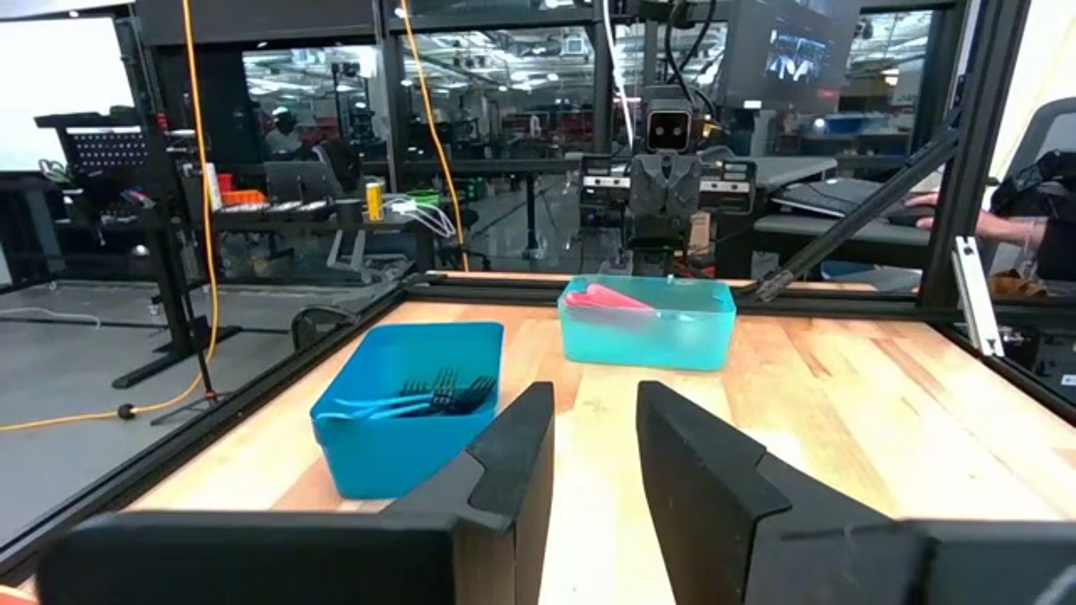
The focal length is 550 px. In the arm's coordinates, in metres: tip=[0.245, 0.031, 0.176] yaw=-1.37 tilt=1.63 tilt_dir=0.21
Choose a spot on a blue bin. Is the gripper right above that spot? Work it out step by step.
Blue bin: at (387, 454)
Spot straight below the gripper: below the image
Offset right in the image ≈ -0.116 m
Offset up in the image ≈ 0.221 m
Image right, in the arm's axes = (cos(yaw), sin(yaw)) = (cos(-1.37), sin(-1.37)) = (0.199, -0.980)
Image up, in the arm's axes = (-sin(yaw), cos(yaw)) = (0.980, 0.199)
Move = offset right × image right + offset up × image up = -0.116 × (0.199, -0.980) + 0.221 × (0.980, 0.199) = (0.193, 0.158) m
Target = tip + move = (0.245, 0.031) + (0.193, 0.158) = (0.438, 0.189) m
Length of the move = √(0.193² + 0.158²) = 0.249 m
Lined up (within 0.02 m)? 0.249 ≥ 0.02, so no
